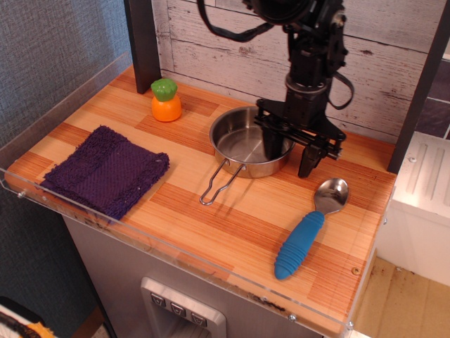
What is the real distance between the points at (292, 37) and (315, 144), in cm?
11.0
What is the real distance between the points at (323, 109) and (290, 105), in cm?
4.4
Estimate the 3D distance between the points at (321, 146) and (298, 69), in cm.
8.5
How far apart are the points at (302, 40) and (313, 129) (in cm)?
8.7
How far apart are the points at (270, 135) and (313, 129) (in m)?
0.052
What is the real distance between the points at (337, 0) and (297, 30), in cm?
4.3
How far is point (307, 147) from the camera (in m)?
0.441
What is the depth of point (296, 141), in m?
0.459
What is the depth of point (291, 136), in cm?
46.0
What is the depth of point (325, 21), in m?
0.337
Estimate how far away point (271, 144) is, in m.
0.472
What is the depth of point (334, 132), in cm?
43.1
